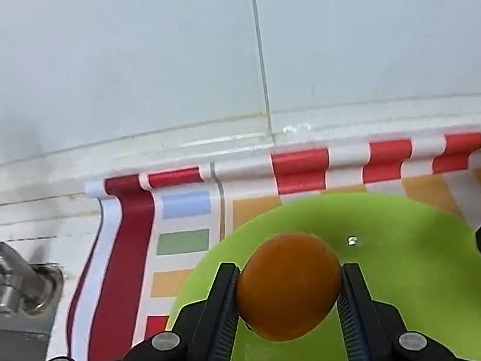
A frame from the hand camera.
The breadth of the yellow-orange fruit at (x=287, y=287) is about 28 millimeters.
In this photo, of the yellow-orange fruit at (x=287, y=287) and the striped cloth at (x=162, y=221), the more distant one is the striped cloth.
